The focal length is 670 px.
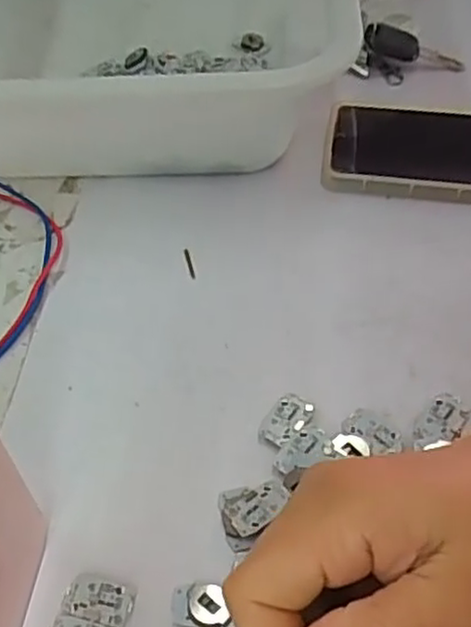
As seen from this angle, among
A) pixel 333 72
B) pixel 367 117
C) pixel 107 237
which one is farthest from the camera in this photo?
pixel 367 117

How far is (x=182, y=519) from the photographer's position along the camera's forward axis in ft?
1.01

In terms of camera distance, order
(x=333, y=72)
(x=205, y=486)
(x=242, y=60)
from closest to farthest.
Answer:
1. (x=205, y=486)
2. (x=333, y=72)
3. (x=242, y=60)

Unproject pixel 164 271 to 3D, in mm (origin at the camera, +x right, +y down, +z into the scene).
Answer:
(-44, -25, 414)

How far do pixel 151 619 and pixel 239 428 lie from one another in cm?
10.5

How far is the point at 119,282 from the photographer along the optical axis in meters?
0.41

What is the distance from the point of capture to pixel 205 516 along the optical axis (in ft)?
1.02

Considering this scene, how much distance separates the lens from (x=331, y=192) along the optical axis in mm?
452

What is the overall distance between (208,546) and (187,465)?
4.5 centimetres

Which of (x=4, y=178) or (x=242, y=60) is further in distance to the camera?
(x=242, y=60)

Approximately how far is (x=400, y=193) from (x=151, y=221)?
0.16 metres

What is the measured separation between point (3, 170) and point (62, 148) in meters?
0.06

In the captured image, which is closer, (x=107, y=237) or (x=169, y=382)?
(x=169, y=382)

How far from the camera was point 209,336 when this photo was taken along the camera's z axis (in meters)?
0.38

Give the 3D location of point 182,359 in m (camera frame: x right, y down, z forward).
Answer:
(-0.030, 0.026, 0.369)

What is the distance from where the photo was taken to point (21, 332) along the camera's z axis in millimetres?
383

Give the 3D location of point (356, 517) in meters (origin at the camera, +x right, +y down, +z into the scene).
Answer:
(0.036, 0.061, 0.199)

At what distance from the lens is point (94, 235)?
17.29 inches

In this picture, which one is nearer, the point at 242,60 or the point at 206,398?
the point at 206,398

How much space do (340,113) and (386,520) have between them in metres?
0.34

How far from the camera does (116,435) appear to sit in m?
0.34

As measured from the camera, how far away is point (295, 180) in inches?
18.31

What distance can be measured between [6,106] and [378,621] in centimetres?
33.2
